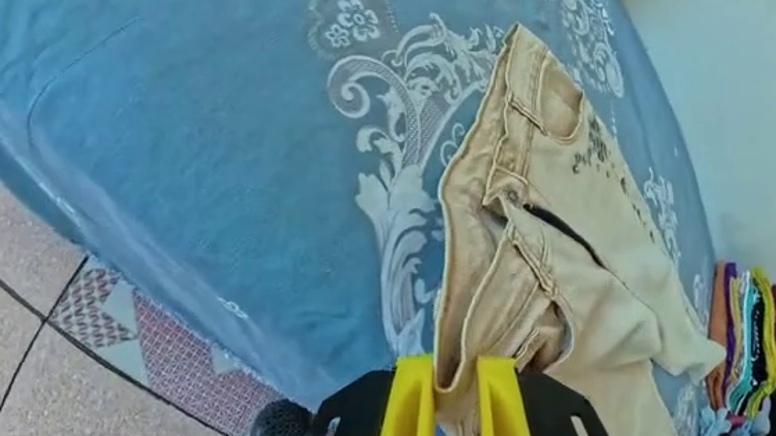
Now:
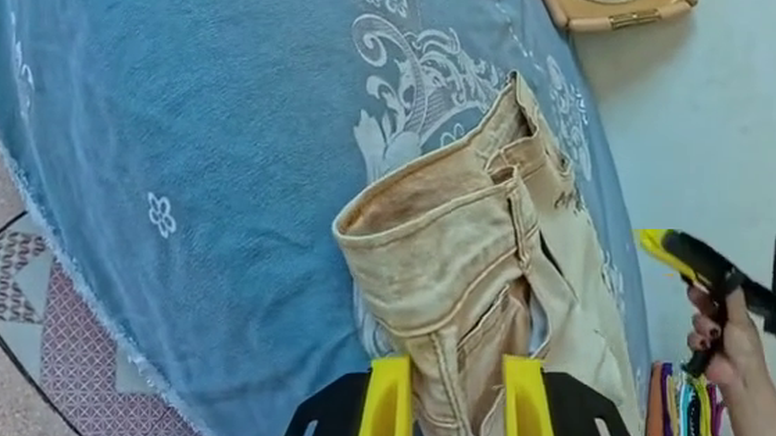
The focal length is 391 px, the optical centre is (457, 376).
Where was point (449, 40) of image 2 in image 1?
[432, 31]
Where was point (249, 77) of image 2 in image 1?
[258, 202]
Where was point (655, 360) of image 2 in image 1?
[719, 260]
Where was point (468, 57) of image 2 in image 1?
[457, 36]
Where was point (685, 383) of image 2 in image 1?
[749, 285]
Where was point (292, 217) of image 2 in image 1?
[328, 297]
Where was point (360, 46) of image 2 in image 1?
[340, 105]
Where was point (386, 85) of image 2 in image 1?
[376, 131]
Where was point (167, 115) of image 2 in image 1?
[210, 257]
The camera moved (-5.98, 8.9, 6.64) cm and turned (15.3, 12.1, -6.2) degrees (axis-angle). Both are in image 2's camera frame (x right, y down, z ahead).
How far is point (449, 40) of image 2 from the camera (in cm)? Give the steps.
In image 1: (432, 31)
Lens distortion: too large to triangulate
Depth ≈ 33.3 cm
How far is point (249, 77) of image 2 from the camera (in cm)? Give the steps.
In image 1: (258, 202)
Lens distortion: too large to triangulate
Depth ≈ 15.7 cm
